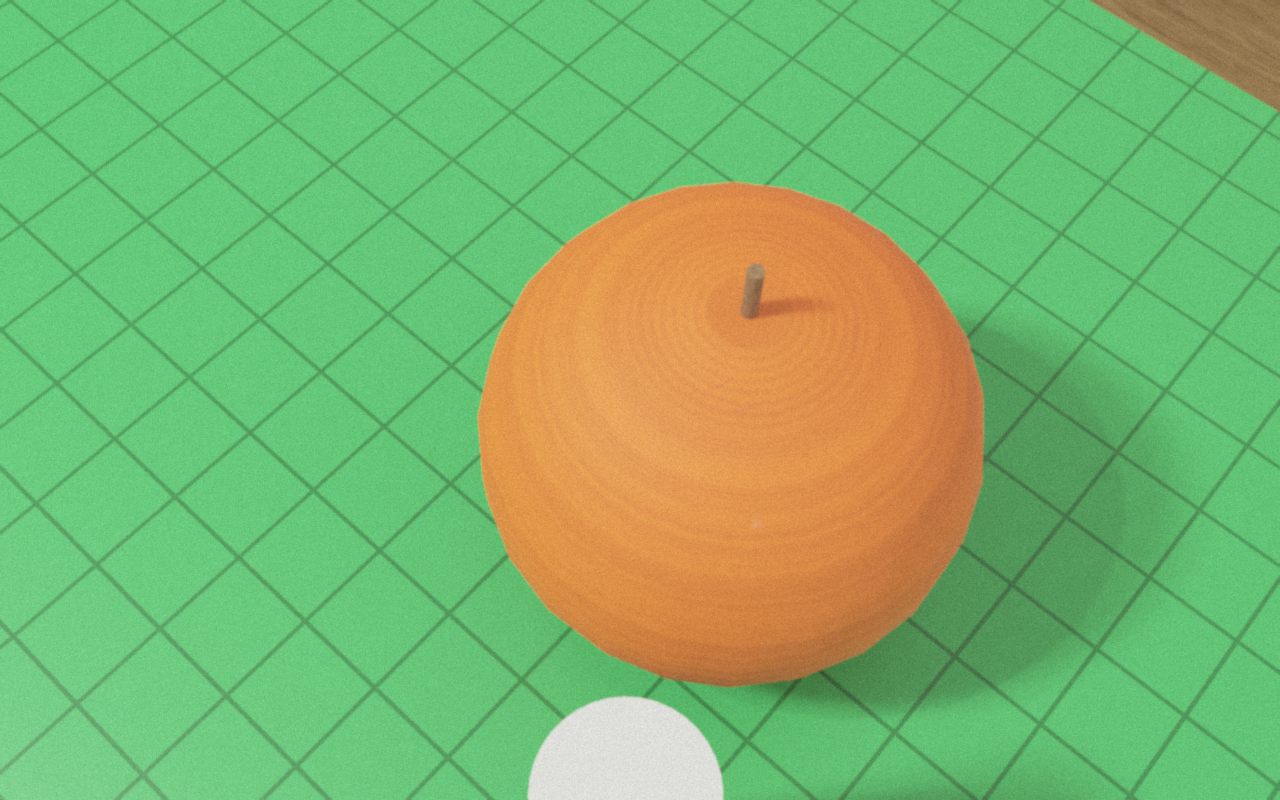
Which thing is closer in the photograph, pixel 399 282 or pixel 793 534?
pixel 793 534

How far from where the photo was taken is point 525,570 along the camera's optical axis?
0.203m

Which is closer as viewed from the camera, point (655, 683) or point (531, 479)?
point (531, 479)

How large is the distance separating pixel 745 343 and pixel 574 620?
0.052 m

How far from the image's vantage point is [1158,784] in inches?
8.90

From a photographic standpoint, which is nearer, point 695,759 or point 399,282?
point 695,759

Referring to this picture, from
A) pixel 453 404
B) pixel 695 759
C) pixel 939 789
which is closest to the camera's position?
pixel 695 759

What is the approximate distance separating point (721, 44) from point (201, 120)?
0.391ft

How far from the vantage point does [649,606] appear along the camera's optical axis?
18.5 centimetres

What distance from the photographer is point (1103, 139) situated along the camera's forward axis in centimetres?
29.3

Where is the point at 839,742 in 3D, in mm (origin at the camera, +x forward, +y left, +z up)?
(229, -35, -60)

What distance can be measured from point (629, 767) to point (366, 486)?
0.117 meters

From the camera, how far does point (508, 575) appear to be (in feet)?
0.795

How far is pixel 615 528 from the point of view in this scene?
0.181 m

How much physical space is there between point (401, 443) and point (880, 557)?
0.355ft

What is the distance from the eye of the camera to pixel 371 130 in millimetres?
291

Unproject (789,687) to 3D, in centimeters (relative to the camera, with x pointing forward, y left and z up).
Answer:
(23.3, -2.7, -5.1)

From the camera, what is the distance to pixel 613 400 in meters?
0.180

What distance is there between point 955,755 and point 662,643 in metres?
0.070

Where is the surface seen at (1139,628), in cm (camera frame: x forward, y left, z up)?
(23.9, -9.1, -4.2)

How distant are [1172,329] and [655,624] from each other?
5.66 inches

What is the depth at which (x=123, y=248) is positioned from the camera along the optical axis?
0.275 meters

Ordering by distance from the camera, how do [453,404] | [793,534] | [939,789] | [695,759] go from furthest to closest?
[453,404] > [939,789] > [793,534] > [695,759]
